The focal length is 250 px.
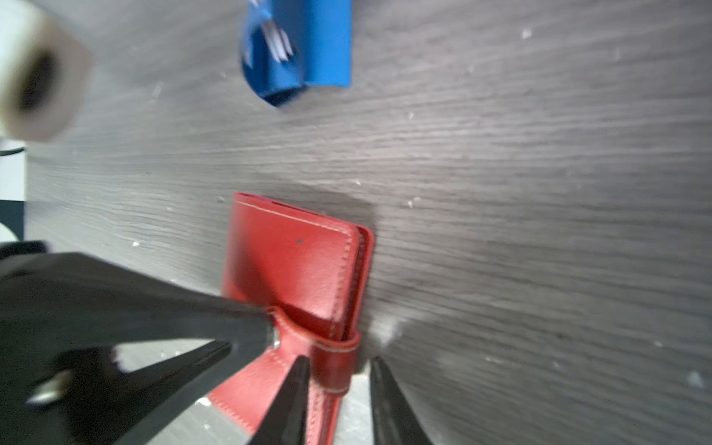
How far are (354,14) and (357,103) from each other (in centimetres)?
3.6

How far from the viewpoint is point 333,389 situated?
0.310ft

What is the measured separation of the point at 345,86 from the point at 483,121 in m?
0.057

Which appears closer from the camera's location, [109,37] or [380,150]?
[380,150]

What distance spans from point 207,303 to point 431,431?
0.092 meters

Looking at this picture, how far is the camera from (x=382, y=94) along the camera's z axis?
102 millimetres

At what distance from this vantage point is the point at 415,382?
98 mm

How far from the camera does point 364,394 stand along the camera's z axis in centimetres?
10.8

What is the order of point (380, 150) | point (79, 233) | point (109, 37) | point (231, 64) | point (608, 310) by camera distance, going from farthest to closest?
point (79, 233) > point (109, 37) > point (231, 64) > point (380, 150) > point (608, 310)

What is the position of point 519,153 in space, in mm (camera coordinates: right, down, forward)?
(51, -20, 82)

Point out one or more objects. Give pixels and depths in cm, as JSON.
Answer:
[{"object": "blue rack", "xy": [307, 49], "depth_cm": 10.2}]

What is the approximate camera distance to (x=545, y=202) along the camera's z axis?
0.261 feet

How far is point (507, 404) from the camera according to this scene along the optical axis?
0.084 m

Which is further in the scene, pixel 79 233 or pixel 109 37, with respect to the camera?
pixel 79 233

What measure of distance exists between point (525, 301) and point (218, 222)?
6.12 inches

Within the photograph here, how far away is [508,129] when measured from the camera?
8.4 centimetres

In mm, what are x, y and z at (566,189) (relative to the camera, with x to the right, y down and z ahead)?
(61, -9, 77)

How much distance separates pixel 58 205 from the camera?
0.960 ft
